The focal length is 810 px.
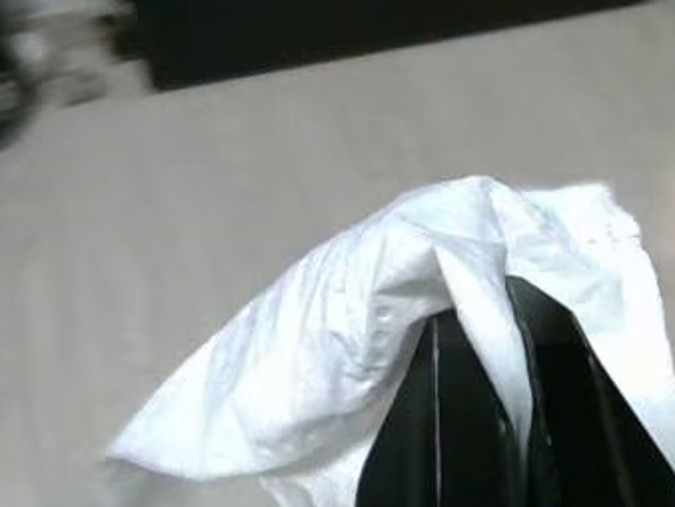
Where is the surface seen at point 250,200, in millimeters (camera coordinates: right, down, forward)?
(-99, -63, 955)

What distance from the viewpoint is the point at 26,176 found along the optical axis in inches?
38.93

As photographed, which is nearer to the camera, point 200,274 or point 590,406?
point 590,406

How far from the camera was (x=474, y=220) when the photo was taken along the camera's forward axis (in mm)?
103

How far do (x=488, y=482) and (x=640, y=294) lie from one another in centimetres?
5.8

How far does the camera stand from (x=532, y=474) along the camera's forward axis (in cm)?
7.4

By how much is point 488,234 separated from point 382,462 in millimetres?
36

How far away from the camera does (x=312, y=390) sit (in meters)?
0.111

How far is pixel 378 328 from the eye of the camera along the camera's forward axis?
0.102 metres

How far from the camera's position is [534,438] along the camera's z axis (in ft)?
0.248

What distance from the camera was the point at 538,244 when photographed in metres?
0.110

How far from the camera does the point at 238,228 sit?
93.4 cm

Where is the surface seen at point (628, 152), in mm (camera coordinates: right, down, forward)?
(361, -125, 972)

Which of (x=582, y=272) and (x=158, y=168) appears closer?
(x=582, y=272)

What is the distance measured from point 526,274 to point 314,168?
2.878 ft

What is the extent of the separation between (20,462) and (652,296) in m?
0.804

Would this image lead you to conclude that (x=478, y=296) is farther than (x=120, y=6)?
No

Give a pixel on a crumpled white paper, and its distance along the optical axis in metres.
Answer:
(390,270), 0.098 metres
